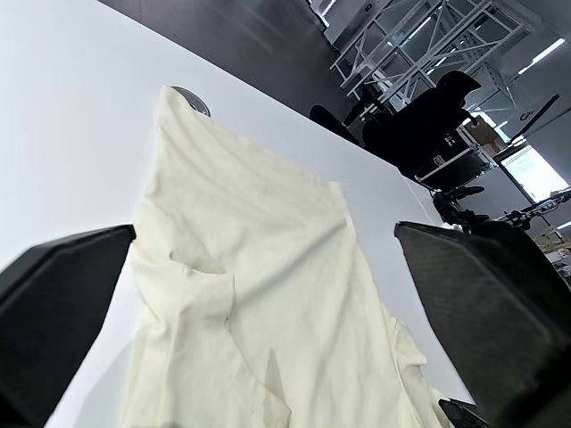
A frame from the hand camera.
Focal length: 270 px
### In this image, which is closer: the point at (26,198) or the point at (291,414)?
the point at (26,198)

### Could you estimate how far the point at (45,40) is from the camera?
about 252 millimetres

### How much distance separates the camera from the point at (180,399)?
about 169 millimetres

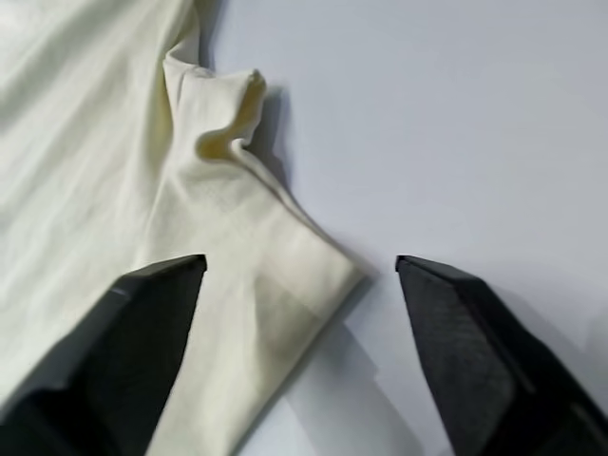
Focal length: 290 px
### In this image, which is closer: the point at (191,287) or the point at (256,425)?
the point at (191,287)

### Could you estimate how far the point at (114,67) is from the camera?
about 204 millimetres

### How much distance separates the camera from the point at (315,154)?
about 135 millimetres

